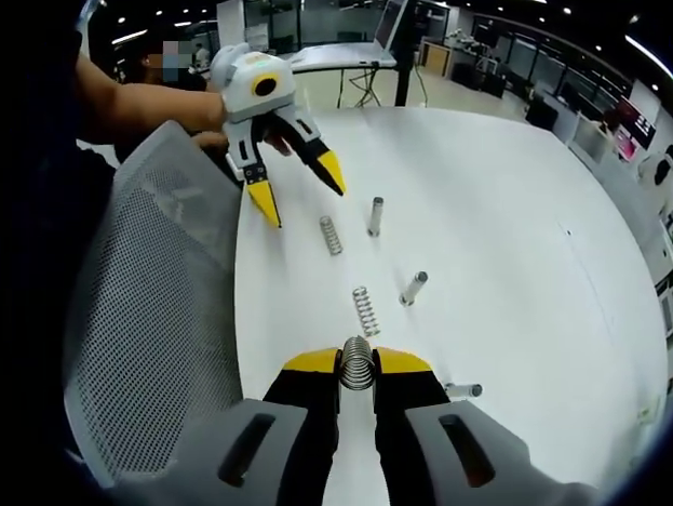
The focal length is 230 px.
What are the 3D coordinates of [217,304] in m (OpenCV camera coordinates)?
(-0.152, 0.065, 0.260)

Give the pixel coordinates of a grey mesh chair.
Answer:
(157, 297)

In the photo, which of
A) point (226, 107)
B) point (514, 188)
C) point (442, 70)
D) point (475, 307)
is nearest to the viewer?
point (226, 107)

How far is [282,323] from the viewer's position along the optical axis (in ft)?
0.749

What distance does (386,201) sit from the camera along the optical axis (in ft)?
1.046

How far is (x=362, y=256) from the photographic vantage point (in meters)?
0.270

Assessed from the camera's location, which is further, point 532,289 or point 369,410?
point 532,289

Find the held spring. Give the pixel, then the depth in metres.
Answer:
(358, 362), 0.105 metres

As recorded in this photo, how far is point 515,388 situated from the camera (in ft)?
0.539

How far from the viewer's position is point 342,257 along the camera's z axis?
0.270m

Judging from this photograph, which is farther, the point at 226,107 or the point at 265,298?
the point at 265,298

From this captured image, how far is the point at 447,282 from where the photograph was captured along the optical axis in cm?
24.5

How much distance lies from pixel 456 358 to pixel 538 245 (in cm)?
25.0

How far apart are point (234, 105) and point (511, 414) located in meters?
0.433

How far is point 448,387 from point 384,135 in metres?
0.455

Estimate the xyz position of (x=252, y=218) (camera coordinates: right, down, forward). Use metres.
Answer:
(-0.121, -0.048, 0.311)

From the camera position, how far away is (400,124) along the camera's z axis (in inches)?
18.14

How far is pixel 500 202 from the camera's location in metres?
0.319

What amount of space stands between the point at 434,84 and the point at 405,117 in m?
4.019
